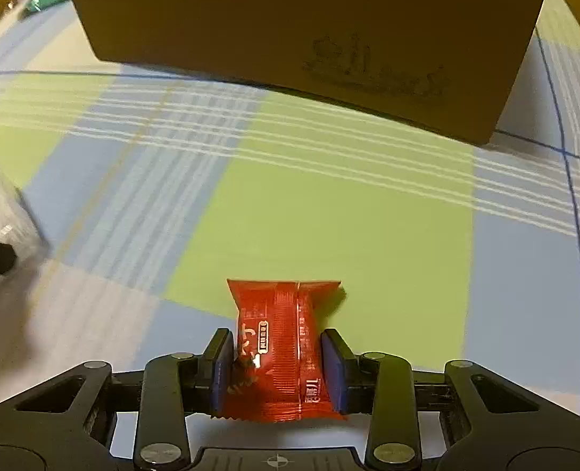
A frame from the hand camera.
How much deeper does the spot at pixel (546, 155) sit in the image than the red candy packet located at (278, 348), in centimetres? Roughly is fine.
10
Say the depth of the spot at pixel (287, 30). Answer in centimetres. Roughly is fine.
22
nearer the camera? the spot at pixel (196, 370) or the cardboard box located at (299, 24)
spot at pixel (196, 370)
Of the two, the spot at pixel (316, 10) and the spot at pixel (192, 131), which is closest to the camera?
spot at pixel (316, 10)
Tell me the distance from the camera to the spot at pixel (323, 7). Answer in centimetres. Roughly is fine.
20
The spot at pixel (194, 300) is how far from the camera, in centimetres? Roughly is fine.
19
